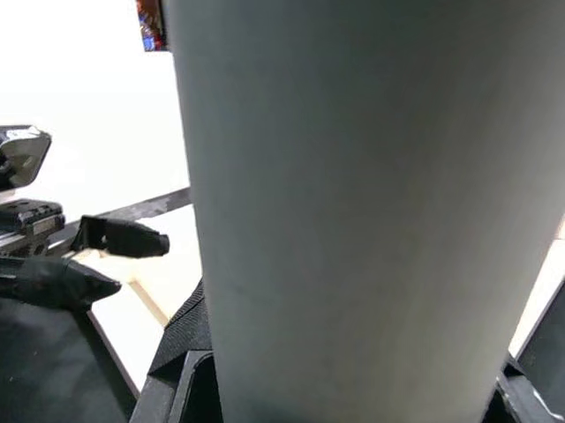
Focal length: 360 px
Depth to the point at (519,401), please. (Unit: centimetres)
6.2 centimetres
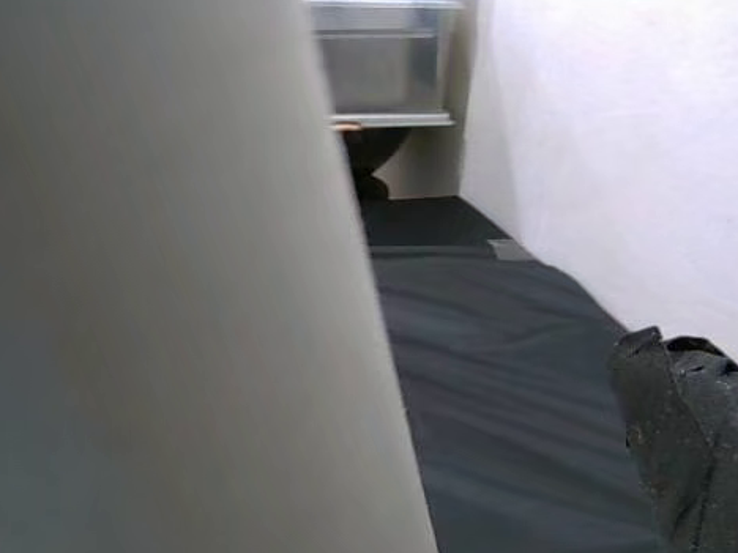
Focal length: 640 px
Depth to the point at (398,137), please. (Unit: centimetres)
80.7 centimetres
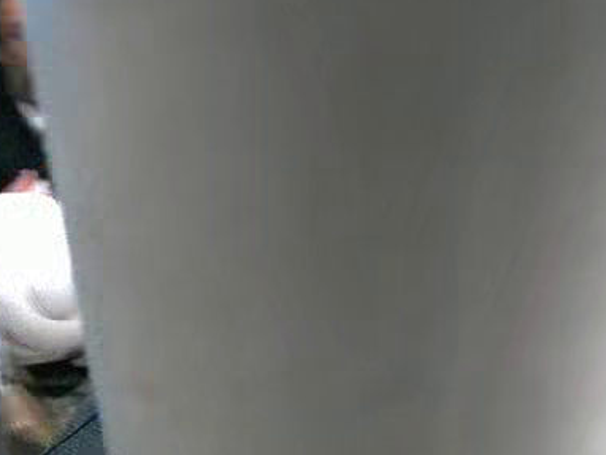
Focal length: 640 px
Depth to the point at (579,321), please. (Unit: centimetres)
4.7 centimetres
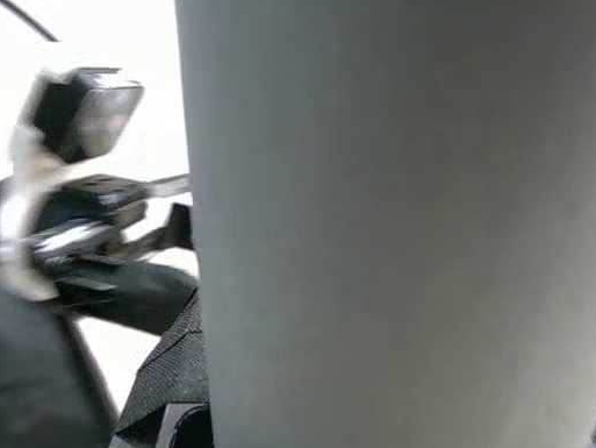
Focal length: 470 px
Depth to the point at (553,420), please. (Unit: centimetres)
5.7 centimetres
